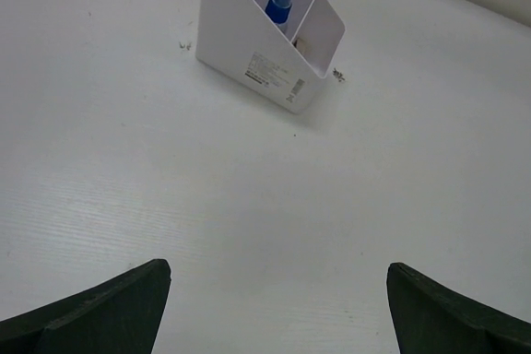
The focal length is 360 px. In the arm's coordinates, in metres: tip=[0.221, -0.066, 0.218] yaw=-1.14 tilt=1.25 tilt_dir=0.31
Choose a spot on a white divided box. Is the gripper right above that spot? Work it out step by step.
White divided box: at (259, 61)
Spot straight below the gripper: (207, 315)
Offset right in the image ≈ 0.025 m
Offset up in the image ≈ 0.260 m
Image right, in the arm's axes = (cos(yaw), sin(yaw)) = (cos(-1.14), sin(-1.14)) = (0.418, -0.909)
Image up, in the arm's axes = (-sin(yaw), cos(yaw)) = (0.909, 0.418)
Move = offset right × image right + offset up × image up = 0.025 × (0.418, -0.909) + 0.260 × (0.909, 0.418) = (0.247, 0.086) m
New position = tip + move = (0.221, -0.066) + (0.247, 0.086) = (0.468, 0.020) m
Length of the move = √(0.247² + 0.086²) = 0.262 m
Lined up (within 0.02 m)? 0.262 ≥ 0.02, so no
